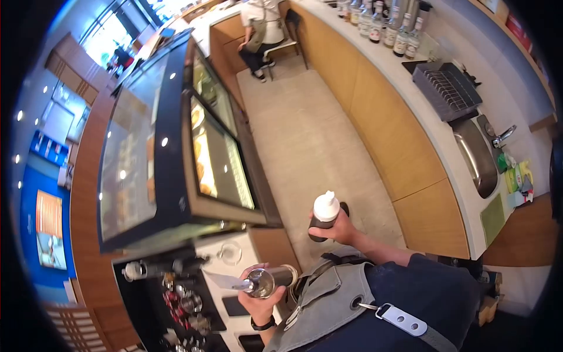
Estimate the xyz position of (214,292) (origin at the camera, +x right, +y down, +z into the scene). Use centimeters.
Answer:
(-29.6, 45.4, 56.4)

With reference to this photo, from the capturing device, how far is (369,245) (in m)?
0.400

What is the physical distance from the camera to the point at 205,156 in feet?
2.840

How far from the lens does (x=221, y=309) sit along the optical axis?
1.754 feet

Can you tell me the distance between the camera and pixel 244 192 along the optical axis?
1073 mm

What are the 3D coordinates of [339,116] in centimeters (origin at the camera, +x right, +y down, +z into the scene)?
(49.3, -59.0, 164.5)

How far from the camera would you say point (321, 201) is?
356 mm

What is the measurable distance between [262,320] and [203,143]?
0.856m

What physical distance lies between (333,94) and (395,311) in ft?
6.325

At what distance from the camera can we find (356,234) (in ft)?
1.356

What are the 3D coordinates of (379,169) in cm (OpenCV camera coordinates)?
(74.7, -6.3, 135.9)

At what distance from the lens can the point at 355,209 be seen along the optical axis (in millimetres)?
1395

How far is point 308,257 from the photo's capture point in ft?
4.670

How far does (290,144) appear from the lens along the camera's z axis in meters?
1.643
